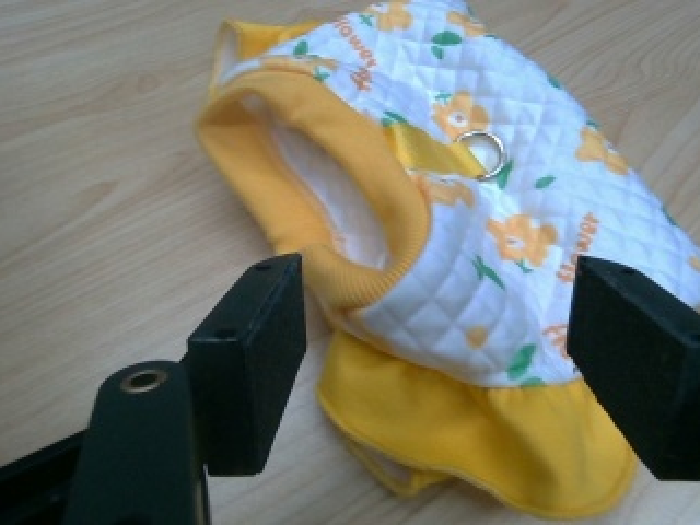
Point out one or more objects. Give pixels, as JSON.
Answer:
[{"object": "metal ring", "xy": [484, 152]}, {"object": "vest", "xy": [486, 206]}]

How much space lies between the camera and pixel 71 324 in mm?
178

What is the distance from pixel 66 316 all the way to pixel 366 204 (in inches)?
4.54

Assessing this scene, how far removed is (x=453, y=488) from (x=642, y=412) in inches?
3.53

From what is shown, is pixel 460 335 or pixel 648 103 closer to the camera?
pixel 460 335

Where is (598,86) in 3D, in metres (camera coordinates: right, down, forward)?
(0.140, -0.099, 0.255)

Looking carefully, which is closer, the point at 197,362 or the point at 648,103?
the point at 197,362

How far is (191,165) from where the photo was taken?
22.1cm

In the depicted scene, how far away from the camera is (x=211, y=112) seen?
0.184m

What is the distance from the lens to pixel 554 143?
191mm

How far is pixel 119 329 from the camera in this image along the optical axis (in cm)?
17.7

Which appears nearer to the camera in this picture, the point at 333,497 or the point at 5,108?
the point at 333,497

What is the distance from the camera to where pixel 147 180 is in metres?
0.215

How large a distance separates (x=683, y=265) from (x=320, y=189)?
0.137 m

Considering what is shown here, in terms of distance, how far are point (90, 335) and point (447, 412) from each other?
0.127 meters

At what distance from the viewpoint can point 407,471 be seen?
0.459 feet

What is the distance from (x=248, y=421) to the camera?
0.232 feet

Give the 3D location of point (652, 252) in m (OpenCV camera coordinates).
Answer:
(0.108, -0.004, 0.160)
